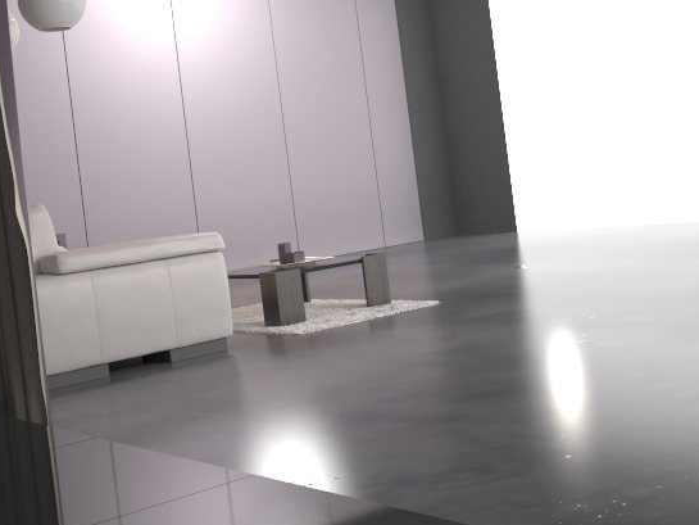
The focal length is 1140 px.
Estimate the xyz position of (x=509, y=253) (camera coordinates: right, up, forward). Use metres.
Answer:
(1.20, 0.07, 8.49)

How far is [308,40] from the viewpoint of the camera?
1056 cm

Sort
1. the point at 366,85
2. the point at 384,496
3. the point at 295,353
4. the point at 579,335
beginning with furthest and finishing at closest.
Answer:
1. the point at 366,85
2. the point at 295,353
3. the point at 579,335
4. the point at 384,496

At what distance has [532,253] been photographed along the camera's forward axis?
27.0 feet

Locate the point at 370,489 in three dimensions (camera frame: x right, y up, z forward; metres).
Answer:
(0.05, -0.50, 2.59)

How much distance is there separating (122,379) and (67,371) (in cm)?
22

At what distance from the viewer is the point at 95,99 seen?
932 cm

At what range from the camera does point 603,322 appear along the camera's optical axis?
453 centimetres

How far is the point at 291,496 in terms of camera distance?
148cm

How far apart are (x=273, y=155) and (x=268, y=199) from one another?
0.40 meters

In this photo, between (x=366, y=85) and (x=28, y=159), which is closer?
(x=28, y=159)

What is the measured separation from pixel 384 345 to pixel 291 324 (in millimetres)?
1105

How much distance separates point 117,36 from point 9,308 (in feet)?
23.2

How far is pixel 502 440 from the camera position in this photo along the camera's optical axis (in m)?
2.86

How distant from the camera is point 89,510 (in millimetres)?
1553

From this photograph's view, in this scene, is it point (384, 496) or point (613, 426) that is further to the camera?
point (613, 426)

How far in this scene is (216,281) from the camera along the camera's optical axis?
513 cm

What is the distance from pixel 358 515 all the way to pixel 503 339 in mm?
3149

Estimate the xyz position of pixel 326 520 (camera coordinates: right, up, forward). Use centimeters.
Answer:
(-3, -30, 135)

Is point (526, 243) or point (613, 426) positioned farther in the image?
point (526, 243)

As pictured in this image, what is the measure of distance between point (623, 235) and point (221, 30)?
13.0ft

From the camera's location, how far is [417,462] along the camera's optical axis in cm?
277

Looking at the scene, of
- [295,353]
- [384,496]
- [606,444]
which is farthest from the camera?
[295,353]
